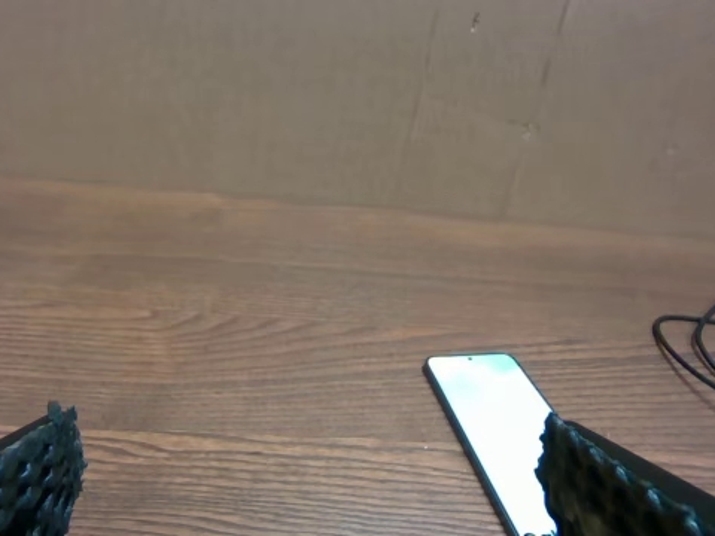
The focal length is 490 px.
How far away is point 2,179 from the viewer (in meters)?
0.542

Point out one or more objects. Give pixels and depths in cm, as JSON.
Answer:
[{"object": "brown cardboard wall", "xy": [285, 90], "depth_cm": 55.4}]

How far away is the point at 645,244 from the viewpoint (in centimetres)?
65.8

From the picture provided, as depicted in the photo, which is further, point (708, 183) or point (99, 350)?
point (708, 183)

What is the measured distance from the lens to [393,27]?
1.766 feet

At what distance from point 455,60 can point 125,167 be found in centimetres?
41.1

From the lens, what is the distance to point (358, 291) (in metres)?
0.454

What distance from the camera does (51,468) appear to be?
80 mm

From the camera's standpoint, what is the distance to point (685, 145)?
25.55 inches

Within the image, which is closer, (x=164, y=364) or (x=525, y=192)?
(x=164, y=364)

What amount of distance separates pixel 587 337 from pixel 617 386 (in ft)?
0.205

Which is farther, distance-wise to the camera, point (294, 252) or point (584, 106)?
point (584, 106)

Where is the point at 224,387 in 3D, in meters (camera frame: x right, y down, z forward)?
(-0.091, 0.082, 0.323)

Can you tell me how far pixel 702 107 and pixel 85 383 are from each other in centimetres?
73.5

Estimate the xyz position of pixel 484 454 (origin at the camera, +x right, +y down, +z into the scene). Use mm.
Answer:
(77, 115, 304)

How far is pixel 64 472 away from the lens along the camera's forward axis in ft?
0.278

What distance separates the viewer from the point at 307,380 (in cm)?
34.2

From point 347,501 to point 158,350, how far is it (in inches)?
6.77
